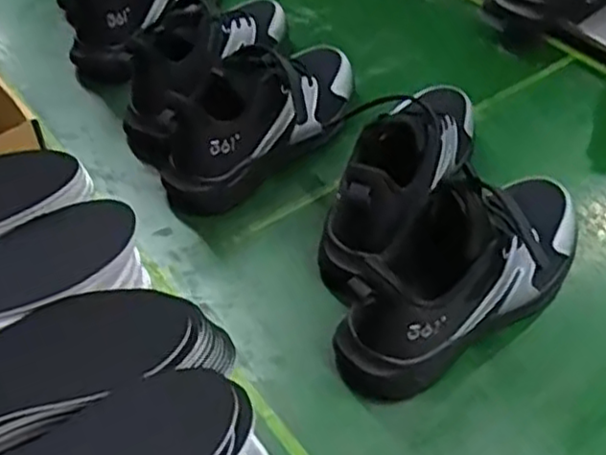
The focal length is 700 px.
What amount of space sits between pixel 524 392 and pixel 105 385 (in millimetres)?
303

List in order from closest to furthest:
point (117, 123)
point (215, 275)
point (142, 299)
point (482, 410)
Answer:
point (142, 299) < point (482, 410) < point (215, 275) < point (117, 123)

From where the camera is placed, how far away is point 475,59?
80.3 centimetres

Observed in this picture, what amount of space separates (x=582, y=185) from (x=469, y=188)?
22.7 centimetres

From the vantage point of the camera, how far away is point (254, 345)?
54.7 cm

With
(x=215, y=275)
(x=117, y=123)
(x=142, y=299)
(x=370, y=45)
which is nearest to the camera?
(x=142, y=299)

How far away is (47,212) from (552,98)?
20.80 inches

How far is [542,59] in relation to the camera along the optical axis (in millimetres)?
800

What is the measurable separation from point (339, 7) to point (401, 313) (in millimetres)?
536

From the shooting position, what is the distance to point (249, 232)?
632mm

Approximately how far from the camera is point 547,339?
55.0 cm

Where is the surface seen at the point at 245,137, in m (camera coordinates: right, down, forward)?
(-0.052, -0.081, 0.631)

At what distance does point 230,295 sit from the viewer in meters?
0.584

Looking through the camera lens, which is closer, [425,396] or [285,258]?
[425,396]

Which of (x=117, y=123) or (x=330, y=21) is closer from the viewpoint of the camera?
(x=117, y=123)

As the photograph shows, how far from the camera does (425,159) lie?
0.555m

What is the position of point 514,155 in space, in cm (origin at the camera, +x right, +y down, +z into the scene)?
(20.1, -6.8, 67.1)

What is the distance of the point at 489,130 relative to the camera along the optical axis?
0.699 meters

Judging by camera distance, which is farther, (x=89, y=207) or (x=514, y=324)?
(x=514, y=324)

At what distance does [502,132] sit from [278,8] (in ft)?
0.982

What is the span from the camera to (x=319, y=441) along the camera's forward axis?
19.74 inches

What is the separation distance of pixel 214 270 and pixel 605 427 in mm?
324

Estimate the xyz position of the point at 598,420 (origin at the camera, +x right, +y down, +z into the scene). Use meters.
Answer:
(0.210, 0.137, 0.507)
